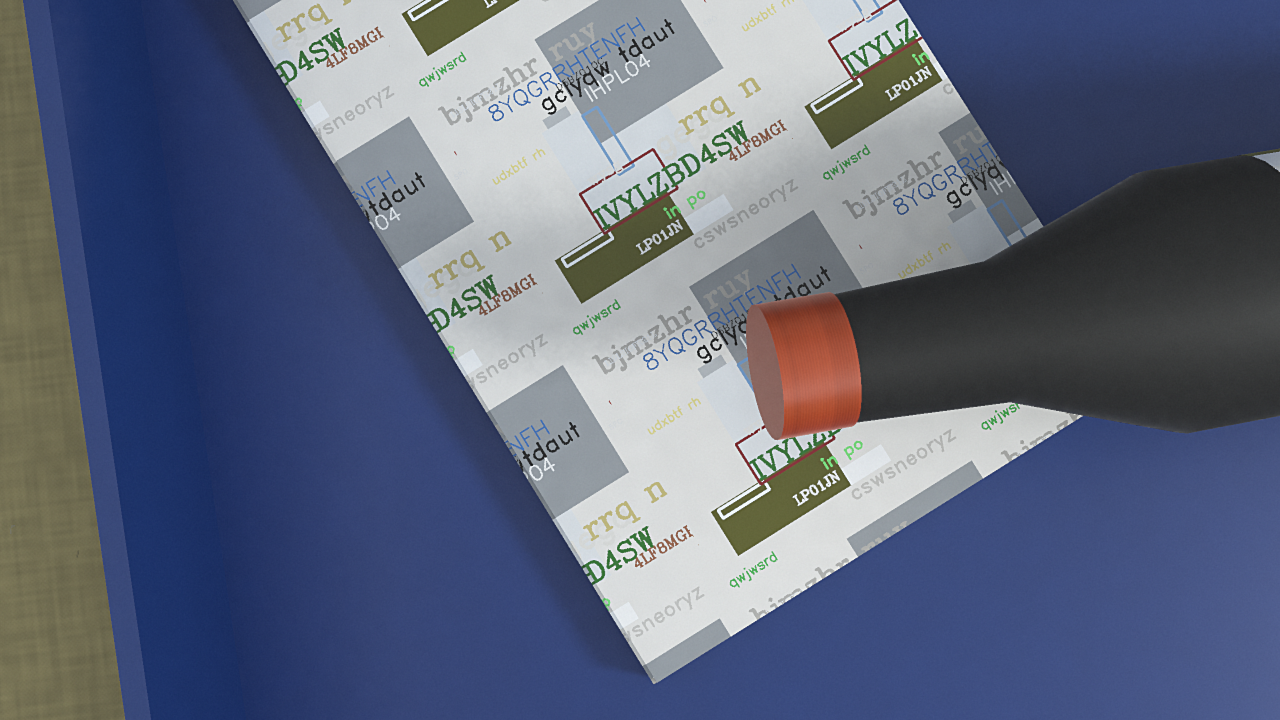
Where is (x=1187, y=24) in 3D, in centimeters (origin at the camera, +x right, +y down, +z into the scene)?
(14.2, -8.7, 41.3)

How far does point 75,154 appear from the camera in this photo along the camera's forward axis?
0.343 m

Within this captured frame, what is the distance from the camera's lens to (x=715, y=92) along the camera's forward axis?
1.311ft

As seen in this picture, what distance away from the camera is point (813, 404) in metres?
0.335

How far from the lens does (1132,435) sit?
16.01 inches

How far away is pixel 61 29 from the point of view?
1.138 feet

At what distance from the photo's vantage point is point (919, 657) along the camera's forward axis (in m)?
0.404

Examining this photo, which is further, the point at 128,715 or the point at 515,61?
the point at 515,61

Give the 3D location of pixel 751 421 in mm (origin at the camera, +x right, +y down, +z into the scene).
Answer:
(28, 15, 395)

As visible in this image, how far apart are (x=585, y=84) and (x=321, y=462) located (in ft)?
0.385

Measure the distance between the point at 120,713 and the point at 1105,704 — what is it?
0.251 metres

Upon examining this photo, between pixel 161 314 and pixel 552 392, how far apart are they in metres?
0.097

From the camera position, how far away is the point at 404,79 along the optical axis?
0.400 metres

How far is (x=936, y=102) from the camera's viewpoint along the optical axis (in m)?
0.399

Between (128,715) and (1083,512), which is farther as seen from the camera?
(1083,512)

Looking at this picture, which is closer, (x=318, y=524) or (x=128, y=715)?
(x=128, y=715)

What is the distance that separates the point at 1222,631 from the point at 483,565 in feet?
0.618

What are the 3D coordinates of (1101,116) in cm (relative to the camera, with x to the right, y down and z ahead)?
(11.9, -6.3, 41.1)

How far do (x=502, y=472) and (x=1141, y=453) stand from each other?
0.536 ft

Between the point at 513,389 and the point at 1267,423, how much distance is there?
0.192 metres

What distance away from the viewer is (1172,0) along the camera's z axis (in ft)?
1.355
